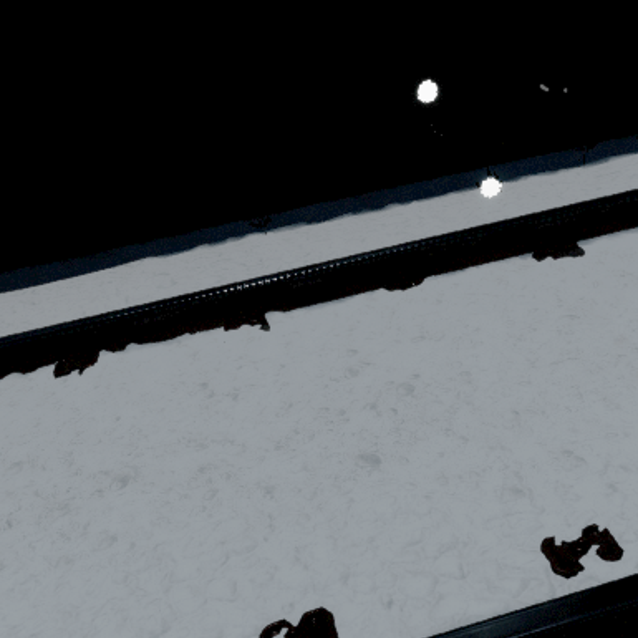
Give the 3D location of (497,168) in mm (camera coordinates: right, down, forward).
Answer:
(1564, -1290, 4644)

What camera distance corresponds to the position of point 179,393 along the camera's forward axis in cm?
249

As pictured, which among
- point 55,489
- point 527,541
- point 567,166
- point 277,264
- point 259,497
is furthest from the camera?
point 567,166

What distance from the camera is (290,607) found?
1486mm

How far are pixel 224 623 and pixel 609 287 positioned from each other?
2.31 metres

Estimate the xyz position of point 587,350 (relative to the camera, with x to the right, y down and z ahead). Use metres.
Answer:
(1.18, 0.14, 2.24)

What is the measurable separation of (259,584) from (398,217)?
2.82 metres

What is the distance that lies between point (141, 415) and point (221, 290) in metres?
0.80

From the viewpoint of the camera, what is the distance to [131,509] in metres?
1.96

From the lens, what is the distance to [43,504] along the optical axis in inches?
80.7

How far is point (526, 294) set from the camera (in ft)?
8.78

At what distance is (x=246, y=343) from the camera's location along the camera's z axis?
9.05 ft

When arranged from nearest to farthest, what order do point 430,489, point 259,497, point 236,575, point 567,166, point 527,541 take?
point 527,541 → point 236,575 → point 430,489 → point 259,497 → point 567,166

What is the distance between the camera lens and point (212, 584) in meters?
1.62

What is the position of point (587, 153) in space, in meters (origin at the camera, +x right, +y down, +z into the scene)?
(2.32, -1.41, 4.56)

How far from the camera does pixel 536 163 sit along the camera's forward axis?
4.60m

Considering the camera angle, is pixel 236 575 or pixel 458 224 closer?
pixel 236 575

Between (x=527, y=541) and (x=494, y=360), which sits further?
(x=494, y=360)

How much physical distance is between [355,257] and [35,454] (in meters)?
1.79

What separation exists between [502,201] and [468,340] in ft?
5.26

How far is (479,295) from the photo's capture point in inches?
108

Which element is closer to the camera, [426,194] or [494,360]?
[494,360]

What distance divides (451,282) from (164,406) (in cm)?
161
